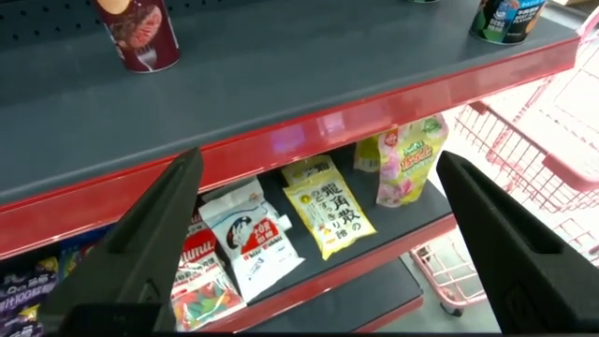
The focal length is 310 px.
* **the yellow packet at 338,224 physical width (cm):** 13
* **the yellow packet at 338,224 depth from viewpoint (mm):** 657
